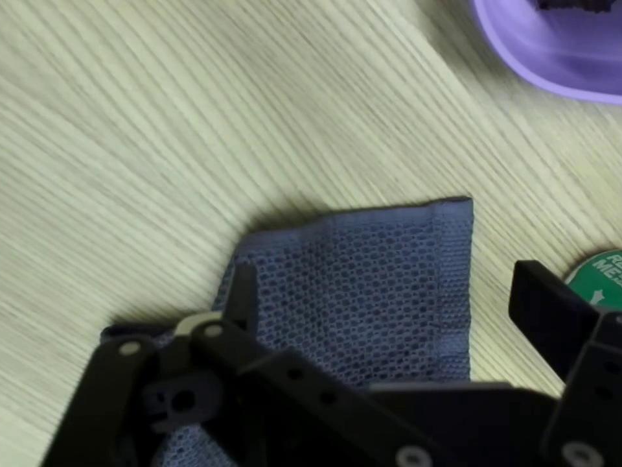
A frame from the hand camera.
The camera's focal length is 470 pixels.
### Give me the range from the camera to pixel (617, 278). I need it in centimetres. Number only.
23.7

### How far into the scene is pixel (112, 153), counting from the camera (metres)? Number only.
0.216

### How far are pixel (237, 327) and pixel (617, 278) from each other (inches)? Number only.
8.2

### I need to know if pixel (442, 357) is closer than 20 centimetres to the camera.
no

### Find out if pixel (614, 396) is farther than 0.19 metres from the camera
no

